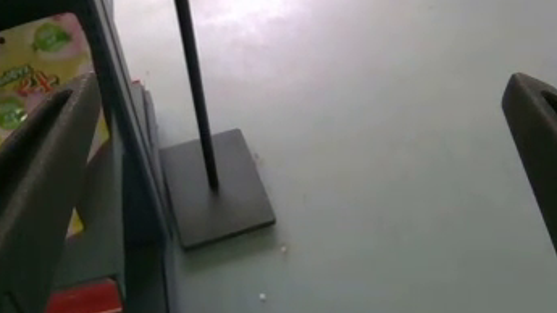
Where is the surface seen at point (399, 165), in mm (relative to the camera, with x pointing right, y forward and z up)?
(314, 1395, -22)

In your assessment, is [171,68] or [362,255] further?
[171,68]

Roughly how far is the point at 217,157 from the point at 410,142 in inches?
20.75

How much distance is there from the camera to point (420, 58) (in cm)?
163.1

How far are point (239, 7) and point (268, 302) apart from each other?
0.957m

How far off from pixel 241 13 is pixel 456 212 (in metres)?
0.876

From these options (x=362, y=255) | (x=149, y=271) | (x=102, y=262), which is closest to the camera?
(x=102, y=262)

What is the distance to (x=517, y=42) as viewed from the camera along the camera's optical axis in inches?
67.27

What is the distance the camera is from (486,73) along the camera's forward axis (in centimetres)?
161.7

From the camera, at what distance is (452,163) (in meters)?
1.414

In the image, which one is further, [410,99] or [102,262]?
[410,99]

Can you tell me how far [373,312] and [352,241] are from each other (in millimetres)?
165

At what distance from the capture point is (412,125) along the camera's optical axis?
1475 millimetres

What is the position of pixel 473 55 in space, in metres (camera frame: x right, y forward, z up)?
(0.611, 1.660, 0.316)

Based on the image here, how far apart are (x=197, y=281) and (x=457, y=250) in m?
0.598

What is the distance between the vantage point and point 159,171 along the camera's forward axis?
3.746 feet

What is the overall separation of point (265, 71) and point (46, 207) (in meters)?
1.462

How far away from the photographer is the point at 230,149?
130.0cm

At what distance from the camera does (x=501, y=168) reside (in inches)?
55.72

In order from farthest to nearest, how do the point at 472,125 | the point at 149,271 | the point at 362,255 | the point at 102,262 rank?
1. the point at 472,125
2. the point at 362,255
3. the point at 149,271
4. the point at 102,262

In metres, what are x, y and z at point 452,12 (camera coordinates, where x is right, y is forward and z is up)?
(0.587, 1.770, 0.486)

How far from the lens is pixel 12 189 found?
0.092 meters

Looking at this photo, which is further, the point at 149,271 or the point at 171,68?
the point at 171,68
